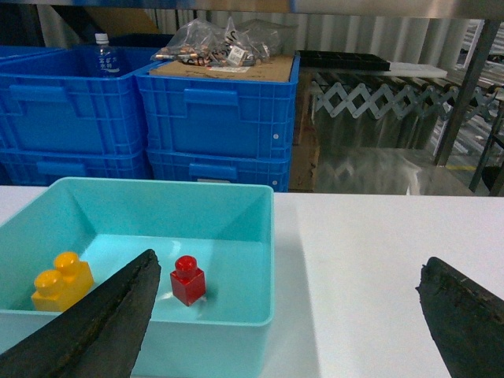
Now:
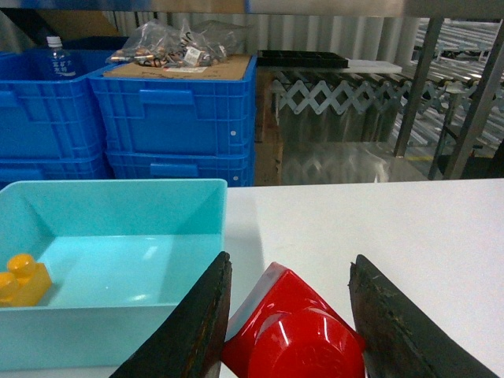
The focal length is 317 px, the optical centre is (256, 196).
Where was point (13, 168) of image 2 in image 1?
[59, 161]
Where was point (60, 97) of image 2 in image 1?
[107, 94]
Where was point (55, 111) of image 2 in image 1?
[101, 107]
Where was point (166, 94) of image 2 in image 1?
[211, 94]
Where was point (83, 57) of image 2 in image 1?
[127, 53]
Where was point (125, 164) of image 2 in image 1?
[165, 163]
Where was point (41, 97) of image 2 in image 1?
[89, 93]
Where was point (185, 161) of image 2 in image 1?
[224, 163]
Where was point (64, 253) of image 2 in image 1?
[105, 252]
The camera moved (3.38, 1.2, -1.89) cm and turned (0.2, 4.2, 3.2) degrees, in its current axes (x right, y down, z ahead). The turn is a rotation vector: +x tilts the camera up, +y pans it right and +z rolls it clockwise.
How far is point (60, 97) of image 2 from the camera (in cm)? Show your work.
Match in image 1: (107, 94)
Lens distortion: small
Corrected for the turn = (107, 94) rotated by (-0.2, -4.2, -3.2) degrees = (72, 101)
Shift in x = 72 - 60 = 12 px
Pixels from centre = 72 - 256 = -184 px
Depth = (focal length * move right - pixels from centre * move ahead) / shift = (317 * 3.38 - (-184) * (-1.89)) / 12 = (1071.46 - 347.76) / 12 = 723.7 / 12 = 60.3 cm
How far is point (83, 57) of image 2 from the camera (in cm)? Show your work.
Match in image 1: (127, 53)
Lens distortion: small
Corrected for the turn = (127, 53) rotated by (-0.2, -4.2, -3.2) degrees = (91, 58)
Shift in x = 91 - 83 = 8 px, too small to triangulate
Depth by eye ~ 92.3 cm
